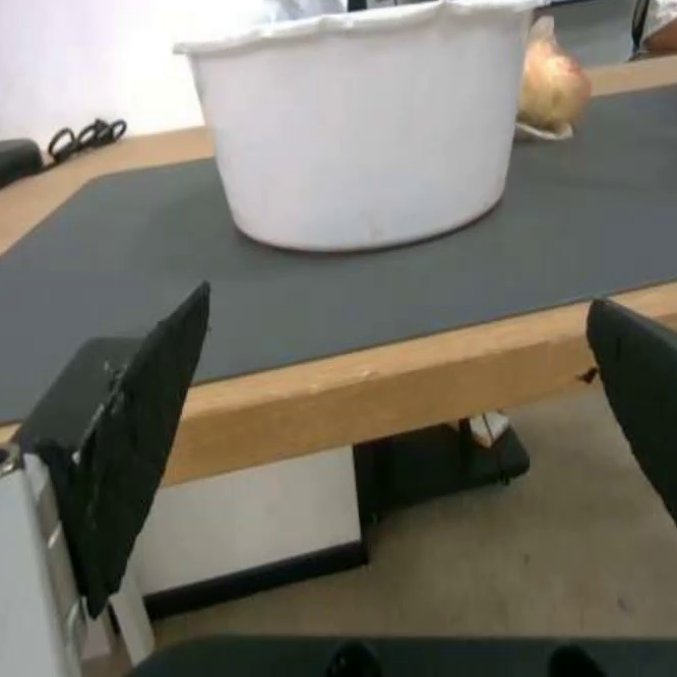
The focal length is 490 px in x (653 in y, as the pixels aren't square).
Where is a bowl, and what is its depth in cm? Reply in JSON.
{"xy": [360, 121], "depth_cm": 24.1}
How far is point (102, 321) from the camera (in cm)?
24.1
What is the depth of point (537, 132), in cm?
43.5
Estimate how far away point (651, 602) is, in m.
0.967
